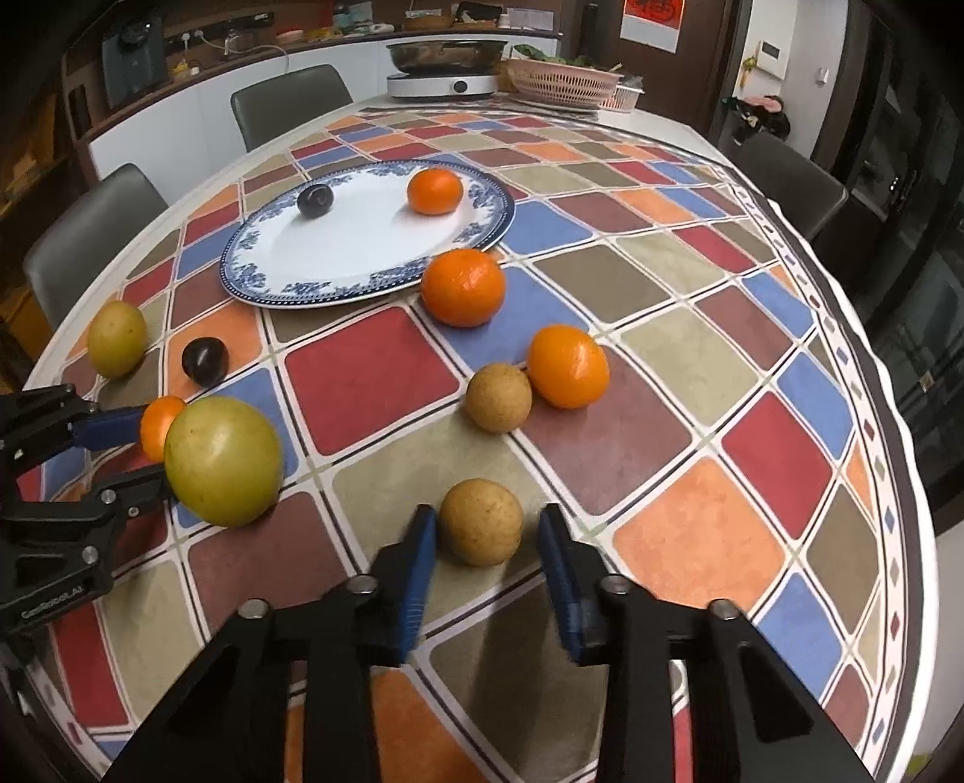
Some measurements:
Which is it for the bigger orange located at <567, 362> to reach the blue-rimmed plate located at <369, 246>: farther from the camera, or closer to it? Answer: farther
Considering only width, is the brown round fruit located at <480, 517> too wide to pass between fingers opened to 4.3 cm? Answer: No.
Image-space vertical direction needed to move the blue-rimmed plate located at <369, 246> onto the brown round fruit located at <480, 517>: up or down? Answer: down
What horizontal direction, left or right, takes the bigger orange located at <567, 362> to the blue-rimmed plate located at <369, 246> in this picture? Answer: left
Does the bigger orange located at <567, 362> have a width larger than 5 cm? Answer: No.
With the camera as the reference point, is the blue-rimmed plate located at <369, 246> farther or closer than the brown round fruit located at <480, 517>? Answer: farther
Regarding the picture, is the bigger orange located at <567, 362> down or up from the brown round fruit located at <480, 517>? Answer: up
